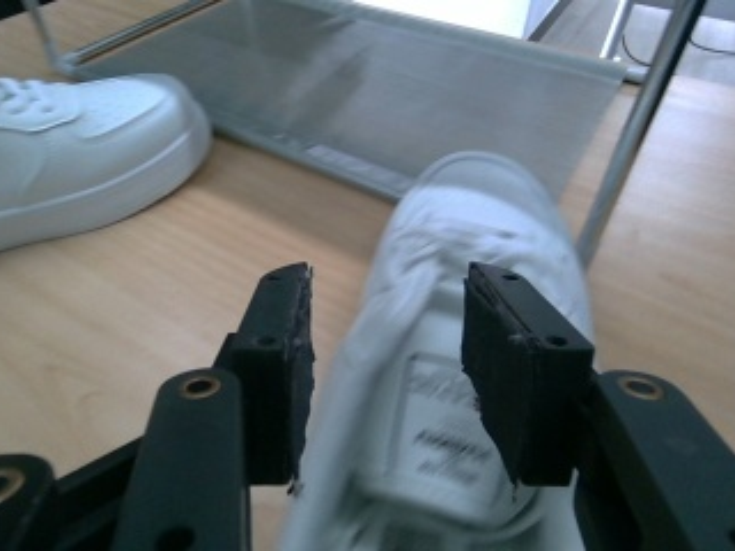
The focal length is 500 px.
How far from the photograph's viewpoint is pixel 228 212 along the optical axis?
322mm

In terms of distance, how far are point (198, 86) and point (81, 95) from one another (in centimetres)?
15.1

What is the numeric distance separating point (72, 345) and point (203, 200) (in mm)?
124

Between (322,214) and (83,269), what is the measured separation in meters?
0.147

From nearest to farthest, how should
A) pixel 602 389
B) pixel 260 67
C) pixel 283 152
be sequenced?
pixel 602 389 < pixel 283 152 < pixel 260 67

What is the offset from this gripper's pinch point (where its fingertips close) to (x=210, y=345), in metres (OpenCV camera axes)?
(-0.085, 0.030, 0.141)

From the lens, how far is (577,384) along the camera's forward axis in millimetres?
74

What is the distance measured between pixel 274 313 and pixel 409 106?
0.362 metres

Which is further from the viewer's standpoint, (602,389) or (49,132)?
(49,132)

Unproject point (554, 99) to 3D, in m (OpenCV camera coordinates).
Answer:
(0.155, -0.146, 0.421)

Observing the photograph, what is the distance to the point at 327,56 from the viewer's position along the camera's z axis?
0.469m

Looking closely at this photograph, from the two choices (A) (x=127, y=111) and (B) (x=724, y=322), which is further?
(A) (x=127, y=111)

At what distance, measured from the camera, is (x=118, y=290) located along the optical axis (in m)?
0.277

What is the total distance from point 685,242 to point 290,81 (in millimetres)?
326

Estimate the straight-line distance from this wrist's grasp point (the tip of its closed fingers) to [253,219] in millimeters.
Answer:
223

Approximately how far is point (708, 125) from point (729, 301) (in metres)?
0.192

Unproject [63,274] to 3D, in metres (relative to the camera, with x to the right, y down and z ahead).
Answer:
(-0.179, -0.001, 0.284)

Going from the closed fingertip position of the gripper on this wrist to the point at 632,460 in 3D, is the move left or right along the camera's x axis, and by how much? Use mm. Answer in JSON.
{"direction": "right", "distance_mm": 27}

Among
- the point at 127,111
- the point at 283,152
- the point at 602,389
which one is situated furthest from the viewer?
the point at 283,152

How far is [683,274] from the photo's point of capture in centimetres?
29.4

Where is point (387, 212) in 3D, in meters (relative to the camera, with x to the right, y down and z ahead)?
(0.012, -0.041, 0.323)

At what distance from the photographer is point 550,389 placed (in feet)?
0.243

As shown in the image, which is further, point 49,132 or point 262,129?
point 262,129

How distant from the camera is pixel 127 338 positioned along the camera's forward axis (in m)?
0.255

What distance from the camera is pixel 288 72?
0.448 metres

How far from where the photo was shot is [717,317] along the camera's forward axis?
0.897 feet

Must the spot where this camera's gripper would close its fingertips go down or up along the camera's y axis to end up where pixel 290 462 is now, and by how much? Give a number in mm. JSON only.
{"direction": "down", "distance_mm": 23}
